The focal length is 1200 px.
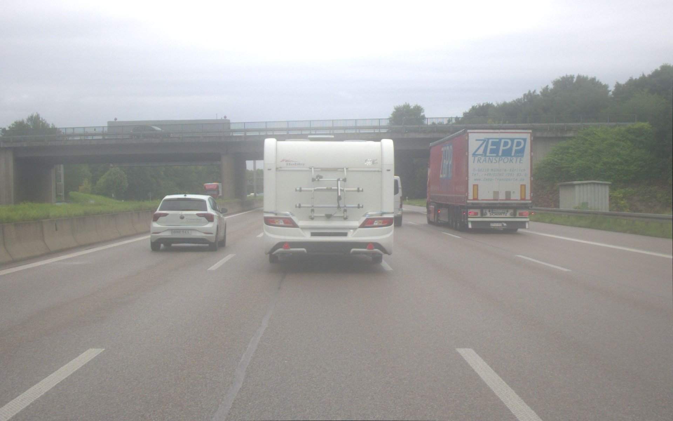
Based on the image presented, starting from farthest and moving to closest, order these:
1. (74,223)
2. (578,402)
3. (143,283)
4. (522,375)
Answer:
(74,223), (143,283), (522,375), (578,402)

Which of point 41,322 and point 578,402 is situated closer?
point 578,402

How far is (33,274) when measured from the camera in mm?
21747

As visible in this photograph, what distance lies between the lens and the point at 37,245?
26.9 metres

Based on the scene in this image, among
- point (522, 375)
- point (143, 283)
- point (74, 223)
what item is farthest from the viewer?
point (74, 223)

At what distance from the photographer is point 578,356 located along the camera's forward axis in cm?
1141

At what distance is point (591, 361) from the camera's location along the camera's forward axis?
10.9 meters

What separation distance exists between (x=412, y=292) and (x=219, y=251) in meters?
11.2

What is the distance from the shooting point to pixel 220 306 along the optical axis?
635 inches

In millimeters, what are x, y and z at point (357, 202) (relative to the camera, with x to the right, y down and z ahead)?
(400, -55, 21060)

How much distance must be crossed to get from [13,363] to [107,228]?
82.4 ft

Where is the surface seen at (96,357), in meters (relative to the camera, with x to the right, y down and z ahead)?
(-2.17, 1.37, 10.96)

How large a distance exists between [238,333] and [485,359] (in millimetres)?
3157

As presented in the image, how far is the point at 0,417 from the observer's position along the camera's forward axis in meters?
7.91

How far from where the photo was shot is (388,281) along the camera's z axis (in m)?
21.1

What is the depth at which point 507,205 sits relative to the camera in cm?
4476

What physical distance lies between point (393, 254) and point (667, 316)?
6738 millimetres

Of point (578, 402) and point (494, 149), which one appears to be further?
point (494, 149)

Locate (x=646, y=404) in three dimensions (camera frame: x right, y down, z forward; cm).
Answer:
(226, 142, 867)

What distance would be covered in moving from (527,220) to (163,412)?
37.7 m

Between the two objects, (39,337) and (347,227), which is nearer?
(39,337)

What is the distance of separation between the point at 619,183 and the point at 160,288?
6220 cm

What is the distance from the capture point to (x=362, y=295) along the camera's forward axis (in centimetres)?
1796
